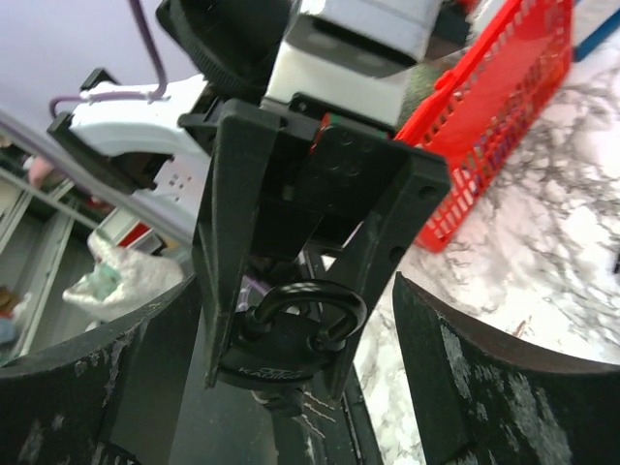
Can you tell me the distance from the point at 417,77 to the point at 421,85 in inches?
0.76

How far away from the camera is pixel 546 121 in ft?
1.943

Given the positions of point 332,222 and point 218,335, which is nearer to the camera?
point 218,335

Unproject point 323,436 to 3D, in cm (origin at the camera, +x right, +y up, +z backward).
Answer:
(1.5, -28.5, -53.4)

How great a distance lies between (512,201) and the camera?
556 mm

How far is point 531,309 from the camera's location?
0.467 metres

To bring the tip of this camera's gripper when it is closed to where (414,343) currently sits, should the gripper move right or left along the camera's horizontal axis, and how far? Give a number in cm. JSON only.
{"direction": "right", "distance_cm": 3.7}

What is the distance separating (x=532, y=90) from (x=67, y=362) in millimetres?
648

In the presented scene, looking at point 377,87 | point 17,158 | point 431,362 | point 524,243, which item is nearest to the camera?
point 431,362

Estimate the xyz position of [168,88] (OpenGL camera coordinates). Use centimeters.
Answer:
(-12.9, 13.0, -33.7)

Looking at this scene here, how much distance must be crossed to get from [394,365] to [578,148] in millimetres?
406

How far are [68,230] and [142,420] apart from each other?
269.4 centimetres

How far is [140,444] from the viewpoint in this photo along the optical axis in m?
0.093

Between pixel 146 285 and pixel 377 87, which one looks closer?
pixel 377 87

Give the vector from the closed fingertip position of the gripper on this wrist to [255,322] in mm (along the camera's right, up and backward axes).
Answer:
(-19, -19, -20)

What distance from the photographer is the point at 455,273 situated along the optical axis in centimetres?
54.9

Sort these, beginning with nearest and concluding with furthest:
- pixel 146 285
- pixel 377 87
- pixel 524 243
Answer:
pixel 377 87 < pixel 524 243 < pixel 146 285

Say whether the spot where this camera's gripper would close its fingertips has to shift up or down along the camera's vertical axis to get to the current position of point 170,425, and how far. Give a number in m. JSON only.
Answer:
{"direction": "down", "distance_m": 0.037}

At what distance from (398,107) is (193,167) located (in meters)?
0.417

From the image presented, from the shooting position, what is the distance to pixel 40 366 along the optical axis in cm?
6.7

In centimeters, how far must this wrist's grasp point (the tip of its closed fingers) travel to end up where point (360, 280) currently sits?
4.2

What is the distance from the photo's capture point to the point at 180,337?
0.396ft

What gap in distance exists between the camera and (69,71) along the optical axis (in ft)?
2.030

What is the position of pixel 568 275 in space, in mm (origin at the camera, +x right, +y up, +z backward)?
(314, -50, -462)

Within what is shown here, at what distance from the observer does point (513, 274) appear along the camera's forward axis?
501 mm

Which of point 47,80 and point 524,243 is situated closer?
point 524,243

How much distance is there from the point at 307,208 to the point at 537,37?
490 millimetres
